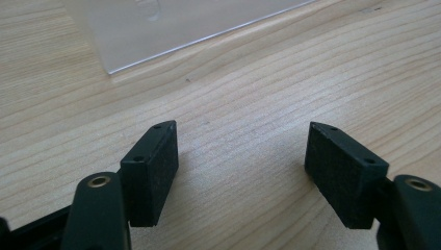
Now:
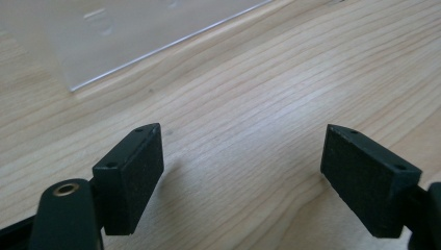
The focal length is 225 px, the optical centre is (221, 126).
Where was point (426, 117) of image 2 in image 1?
out of view
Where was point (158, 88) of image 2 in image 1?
[195, 78]
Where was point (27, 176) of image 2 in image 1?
[64, 153]
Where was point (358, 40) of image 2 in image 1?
[394, 47]
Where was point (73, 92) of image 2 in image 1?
[110, 75]
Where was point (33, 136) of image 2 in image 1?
[71, 115]
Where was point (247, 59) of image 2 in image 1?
[283, 58]
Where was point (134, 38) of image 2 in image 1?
[176, 27]
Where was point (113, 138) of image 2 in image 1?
[150, 122]
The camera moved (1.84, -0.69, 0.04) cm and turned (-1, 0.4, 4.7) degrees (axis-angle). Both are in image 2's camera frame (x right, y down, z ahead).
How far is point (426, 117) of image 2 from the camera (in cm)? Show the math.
In image 1: out of view, so can't triangulate
Depth by eye ≈ 11.9 cm
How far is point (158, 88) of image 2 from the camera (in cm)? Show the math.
In image 1: (195, 78)
Lens distortion: small
With the camera's turn undone = (195, 78) rotated by (1, -0.4, -4.7) degrees = (189, 76)
Shift in x = 189 - 158 = 31 px
Pixels from centre = 189 - 221 = -32 px
Depth = (focal length * move right - pixels from centre * move ahead) / shift = (225 * 1.84 - (-32) * 0.04) / 31 = (414 - (-1.28)) / 31 = 415.28 / 31 = 13.4 cm
